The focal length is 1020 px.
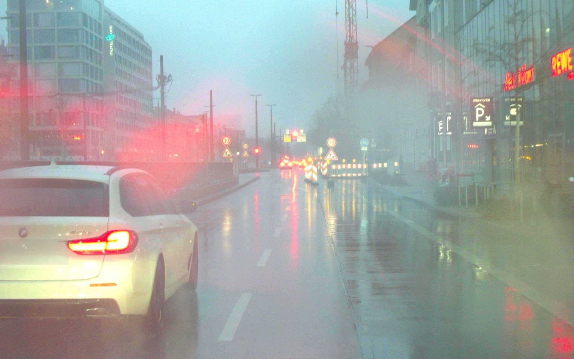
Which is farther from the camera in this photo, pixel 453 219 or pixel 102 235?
pixel 453 219

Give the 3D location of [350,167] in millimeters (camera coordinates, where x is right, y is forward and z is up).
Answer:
(5007, 77880, 596)

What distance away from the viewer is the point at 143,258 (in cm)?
791

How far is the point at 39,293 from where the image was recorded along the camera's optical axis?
726 cm

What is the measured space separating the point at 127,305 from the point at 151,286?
222mm

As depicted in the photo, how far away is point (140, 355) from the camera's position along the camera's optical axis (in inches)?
287

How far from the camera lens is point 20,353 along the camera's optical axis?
23.6 feet

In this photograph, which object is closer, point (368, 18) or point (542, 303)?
point (542, 303)

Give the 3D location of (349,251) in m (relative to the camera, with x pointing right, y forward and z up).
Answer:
(4.04, 63.98, -4.70)

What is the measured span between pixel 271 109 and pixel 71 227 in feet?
186

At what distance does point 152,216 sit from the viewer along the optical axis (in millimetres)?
7567

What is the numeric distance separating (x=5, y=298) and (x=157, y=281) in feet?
3.50

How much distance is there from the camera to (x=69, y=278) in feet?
23.5

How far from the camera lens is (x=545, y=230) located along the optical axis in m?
22.7

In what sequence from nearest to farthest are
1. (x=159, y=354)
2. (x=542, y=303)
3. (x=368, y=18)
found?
(x=159, y=354) → (x=542, y=303) → (x=368, y=18)

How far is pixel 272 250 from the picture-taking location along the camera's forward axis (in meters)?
64.9

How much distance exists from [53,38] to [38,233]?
1.38 m

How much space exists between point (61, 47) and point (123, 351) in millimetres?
2219

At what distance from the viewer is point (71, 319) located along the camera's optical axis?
7.19 m

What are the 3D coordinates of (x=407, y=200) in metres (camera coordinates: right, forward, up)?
(7.66, 63.86, -1.54)

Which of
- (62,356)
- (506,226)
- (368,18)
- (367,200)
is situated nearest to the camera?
(62,356)

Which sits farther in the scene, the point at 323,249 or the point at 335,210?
the point at 335,210

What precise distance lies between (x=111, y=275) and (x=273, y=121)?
5684 cm
